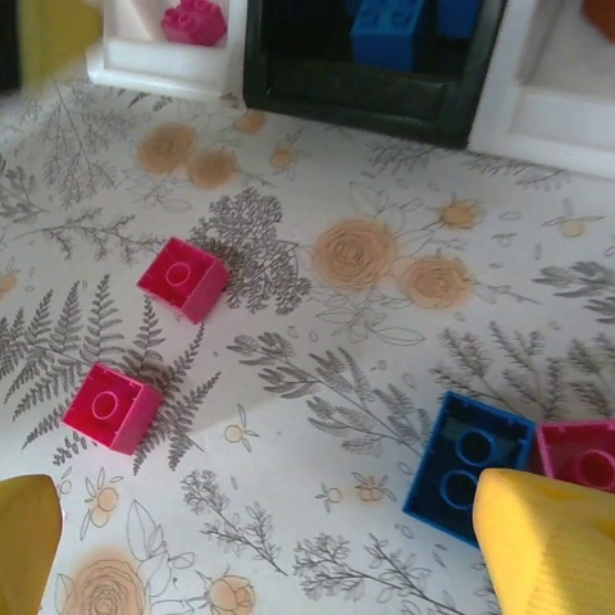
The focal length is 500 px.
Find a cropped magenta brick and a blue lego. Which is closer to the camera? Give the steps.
Cropped magenta brick: at (113, 409), depth ~ 23.1 cm
Blue lego: at (475, 436), depth ~ 18.2 cm
Compare the depths: 18.2 < 23.1
Closer: blue lego
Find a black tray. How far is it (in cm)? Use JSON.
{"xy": [301, 73], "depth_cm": 25.1}
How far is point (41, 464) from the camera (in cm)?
24.9
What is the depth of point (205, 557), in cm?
20.8
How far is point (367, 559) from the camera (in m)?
0.192
